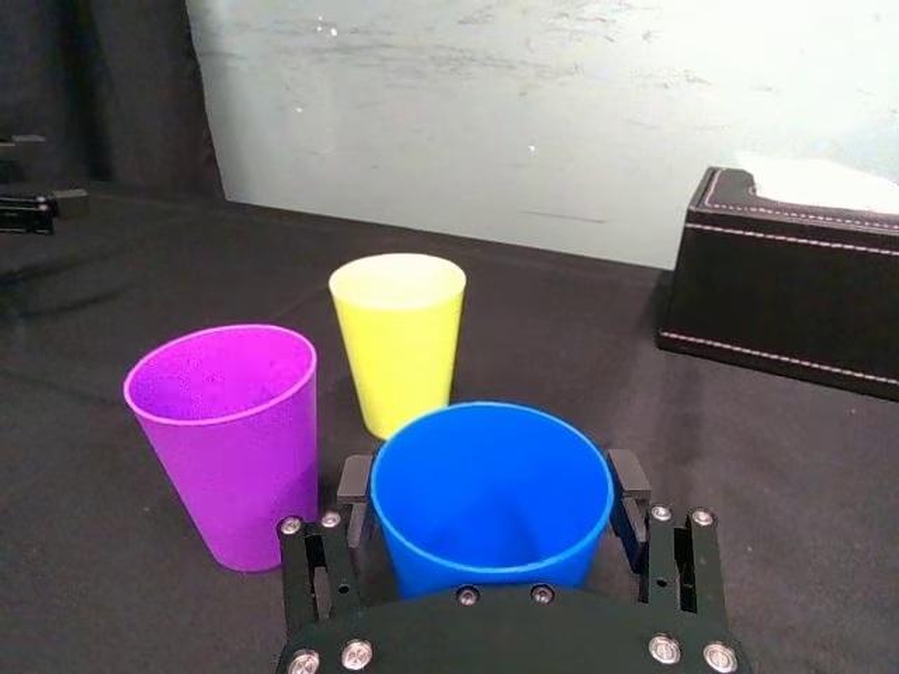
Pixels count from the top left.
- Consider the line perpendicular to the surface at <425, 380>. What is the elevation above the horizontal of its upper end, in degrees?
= 8
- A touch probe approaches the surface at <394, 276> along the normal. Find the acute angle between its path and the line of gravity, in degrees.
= 82
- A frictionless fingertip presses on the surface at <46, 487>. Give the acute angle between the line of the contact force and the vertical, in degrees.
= 0
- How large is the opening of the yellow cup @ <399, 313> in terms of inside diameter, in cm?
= 6
